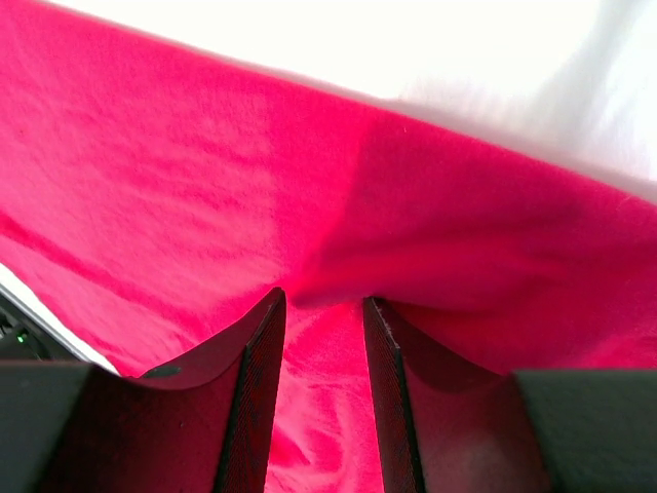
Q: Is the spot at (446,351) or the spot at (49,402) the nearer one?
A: the spot at (49,402)
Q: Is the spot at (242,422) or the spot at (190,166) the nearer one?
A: the spot at (242,422)
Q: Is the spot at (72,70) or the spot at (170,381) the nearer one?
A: the spot at (170,381)
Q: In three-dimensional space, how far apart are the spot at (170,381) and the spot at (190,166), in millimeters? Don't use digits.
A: one hundred seventeen millimetres
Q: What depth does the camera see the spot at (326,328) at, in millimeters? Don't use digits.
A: one hundred sixty millimetres
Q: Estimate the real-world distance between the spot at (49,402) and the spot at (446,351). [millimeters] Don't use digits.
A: seventy-three millimetres
